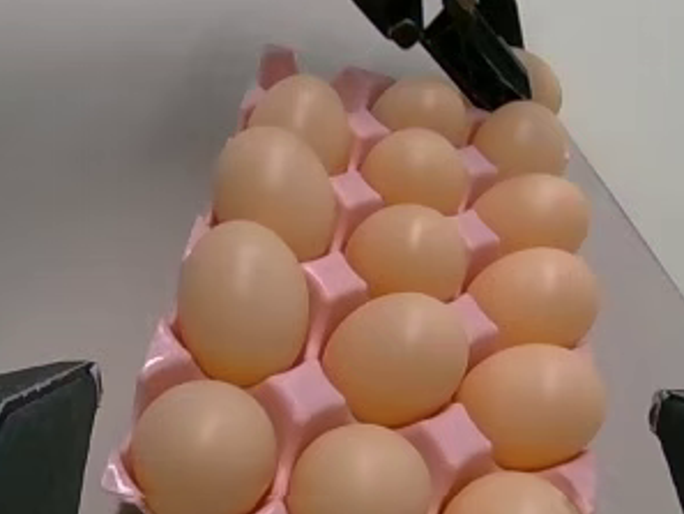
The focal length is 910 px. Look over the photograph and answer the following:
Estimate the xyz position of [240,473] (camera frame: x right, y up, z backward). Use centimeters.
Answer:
(-2.5, -5.4, -22.4)

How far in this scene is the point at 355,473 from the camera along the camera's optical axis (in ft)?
0.754

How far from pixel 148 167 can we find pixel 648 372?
0.211m

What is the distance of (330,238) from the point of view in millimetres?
304

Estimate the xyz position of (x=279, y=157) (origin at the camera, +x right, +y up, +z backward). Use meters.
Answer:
(-0.019, 0.031, -0.299)

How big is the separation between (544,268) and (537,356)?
0.039 metres

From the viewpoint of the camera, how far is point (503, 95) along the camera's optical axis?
1.323ft

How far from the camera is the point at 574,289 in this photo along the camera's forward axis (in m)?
0.304

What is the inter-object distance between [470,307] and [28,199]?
161mm

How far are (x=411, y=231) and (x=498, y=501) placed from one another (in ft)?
0.313

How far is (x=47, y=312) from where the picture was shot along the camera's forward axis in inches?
11.64

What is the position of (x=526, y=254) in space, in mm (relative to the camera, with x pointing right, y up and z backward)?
(63, 1, -316)

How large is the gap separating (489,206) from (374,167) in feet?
0.150

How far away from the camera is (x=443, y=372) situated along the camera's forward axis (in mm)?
264

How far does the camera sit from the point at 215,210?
30.3cm

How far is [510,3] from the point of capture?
410 millimetres

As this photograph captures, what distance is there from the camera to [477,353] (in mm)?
291

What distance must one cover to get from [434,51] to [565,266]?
135 mm
